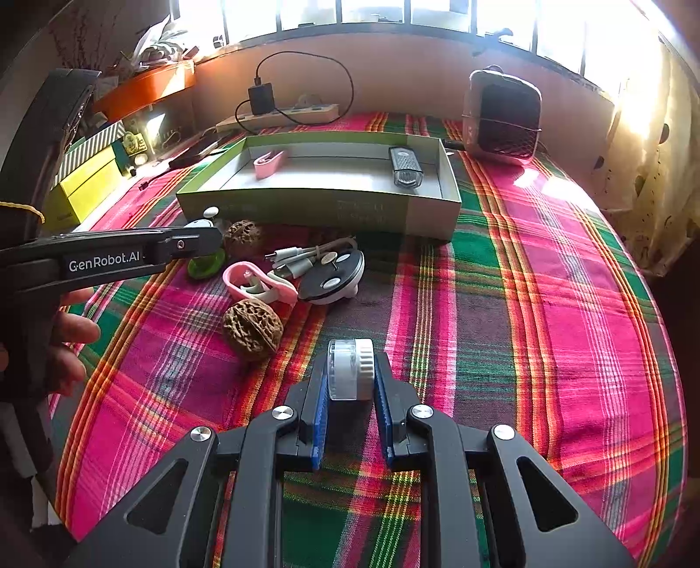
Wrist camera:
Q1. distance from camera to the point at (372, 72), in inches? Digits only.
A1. 16.6

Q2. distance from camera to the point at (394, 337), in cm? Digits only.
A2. 14.4

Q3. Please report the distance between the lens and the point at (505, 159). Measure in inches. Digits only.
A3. 11.7

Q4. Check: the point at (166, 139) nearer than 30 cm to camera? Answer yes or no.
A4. no

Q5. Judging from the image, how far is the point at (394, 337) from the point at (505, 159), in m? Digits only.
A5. 0.326

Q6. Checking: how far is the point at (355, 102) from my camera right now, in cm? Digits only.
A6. 48.4

